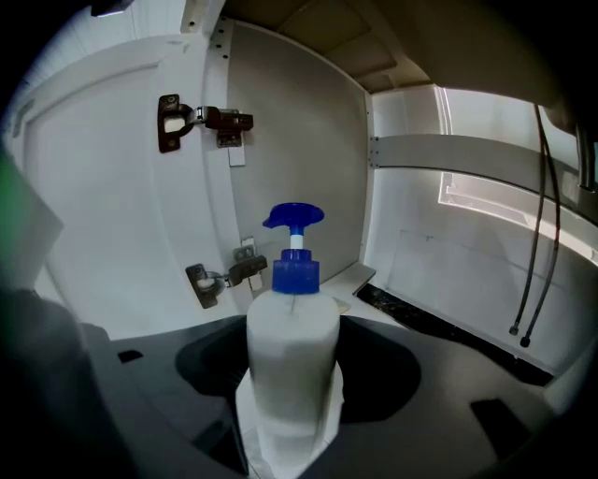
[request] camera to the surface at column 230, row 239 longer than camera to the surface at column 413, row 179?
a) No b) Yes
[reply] a
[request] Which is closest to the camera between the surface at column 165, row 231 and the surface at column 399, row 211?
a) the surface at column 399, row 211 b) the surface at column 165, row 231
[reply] b
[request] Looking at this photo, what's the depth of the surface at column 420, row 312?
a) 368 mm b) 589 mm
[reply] a
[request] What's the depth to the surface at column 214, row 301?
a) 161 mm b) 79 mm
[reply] a
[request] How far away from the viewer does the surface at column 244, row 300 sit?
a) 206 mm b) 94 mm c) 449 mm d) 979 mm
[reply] a
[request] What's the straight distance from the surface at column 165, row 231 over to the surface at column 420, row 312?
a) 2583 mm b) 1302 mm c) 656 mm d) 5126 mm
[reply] c
